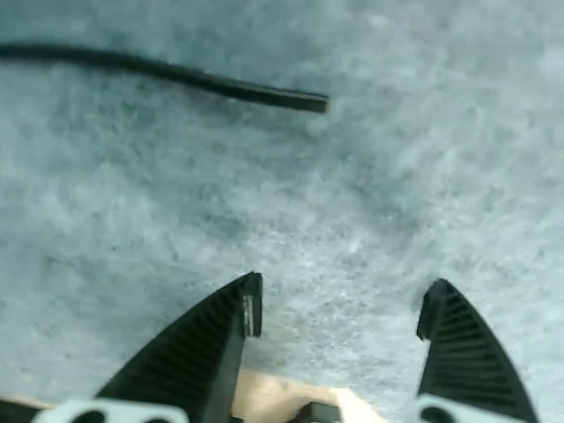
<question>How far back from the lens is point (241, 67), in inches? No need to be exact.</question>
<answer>The camera is 4 inches from point (241, 67).</answer>
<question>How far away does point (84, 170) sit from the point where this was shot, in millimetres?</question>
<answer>119 millimetres from the camera.</answer>
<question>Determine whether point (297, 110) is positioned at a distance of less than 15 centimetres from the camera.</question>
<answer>yes</answer>
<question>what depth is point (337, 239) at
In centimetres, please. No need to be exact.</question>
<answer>About 13 centimetres.</answer>
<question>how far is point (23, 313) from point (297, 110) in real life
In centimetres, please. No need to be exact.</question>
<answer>About 13 centimetres apart.</answer>
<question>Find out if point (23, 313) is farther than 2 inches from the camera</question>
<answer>yes</answer>
